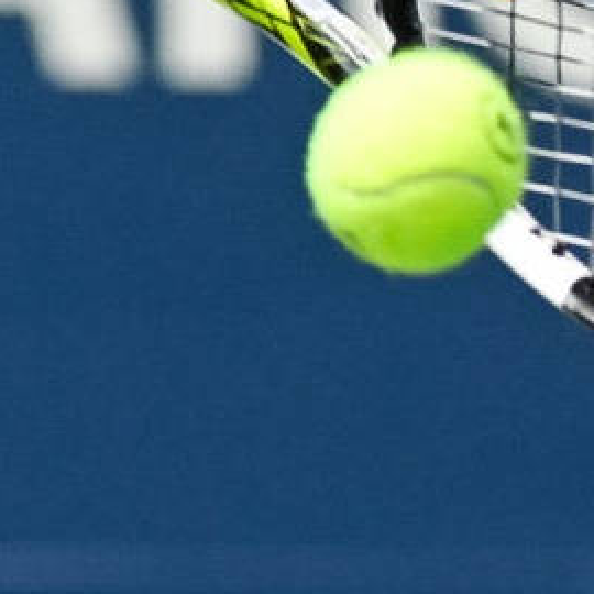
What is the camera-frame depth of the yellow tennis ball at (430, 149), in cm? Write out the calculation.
Edges: (417, 49), (417, 278)
Actual size across the line of sight ≈ 7.2 cm
Size in pixels = 278 − 49 = 229 px
Focal length ≈ 34050 px
Depth = focal length × actual size ÷ size in pixels = 34050 × 7.2 ÷ 229 = 1070.6 cm
